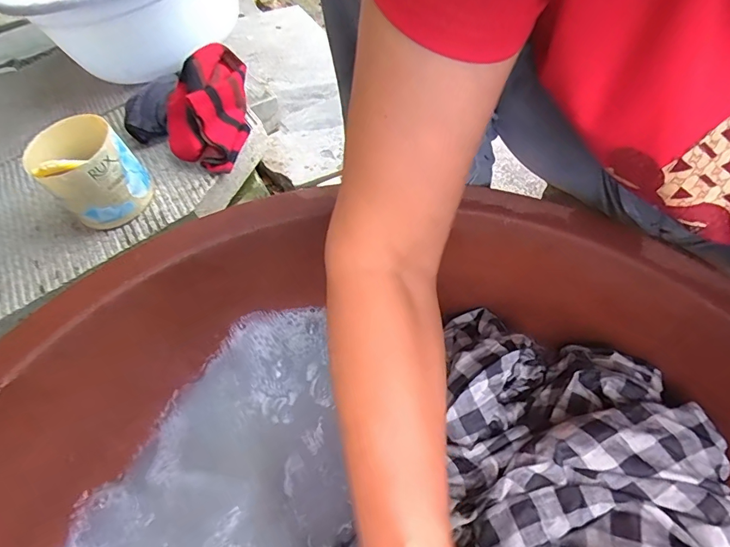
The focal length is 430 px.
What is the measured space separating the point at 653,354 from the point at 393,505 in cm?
28.2

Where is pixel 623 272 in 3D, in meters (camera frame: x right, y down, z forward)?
(0.218, -0.001, 0.362)

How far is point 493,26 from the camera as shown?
0.18 meters

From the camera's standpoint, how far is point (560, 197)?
593 mm

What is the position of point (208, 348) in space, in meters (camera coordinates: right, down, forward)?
(-0.159, 0.076, 0.435)

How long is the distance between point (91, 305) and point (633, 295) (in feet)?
1.47

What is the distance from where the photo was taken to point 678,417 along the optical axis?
1.047 feet

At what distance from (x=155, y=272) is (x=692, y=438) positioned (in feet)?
1.42

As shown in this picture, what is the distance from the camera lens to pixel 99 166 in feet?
1.55

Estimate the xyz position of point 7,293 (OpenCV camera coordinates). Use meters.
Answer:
(-0.423, 0.024, 0.508)

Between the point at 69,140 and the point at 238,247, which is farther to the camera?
the point at 69,140

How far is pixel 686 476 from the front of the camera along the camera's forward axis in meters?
0.29

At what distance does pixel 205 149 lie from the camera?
0.55 m

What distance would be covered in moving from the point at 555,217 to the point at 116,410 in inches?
16.96

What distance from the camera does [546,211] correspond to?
383mm

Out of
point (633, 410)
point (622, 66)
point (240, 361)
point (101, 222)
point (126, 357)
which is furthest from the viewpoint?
point (101, 222)

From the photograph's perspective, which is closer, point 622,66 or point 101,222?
point 622,66

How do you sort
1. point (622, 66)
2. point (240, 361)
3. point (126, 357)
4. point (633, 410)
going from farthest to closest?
1. point (240, 361)
2. point (126, 357)
3. point (633, 410)
4. point (622, 66)

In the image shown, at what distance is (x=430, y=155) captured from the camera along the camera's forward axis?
0.684 feet

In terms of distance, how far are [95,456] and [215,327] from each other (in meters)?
0.15

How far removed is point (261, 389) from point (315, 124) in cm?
51.7

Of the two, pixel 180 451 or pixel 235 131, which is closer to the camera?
pixel 180 451

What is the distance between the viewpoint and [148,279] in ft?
1.19
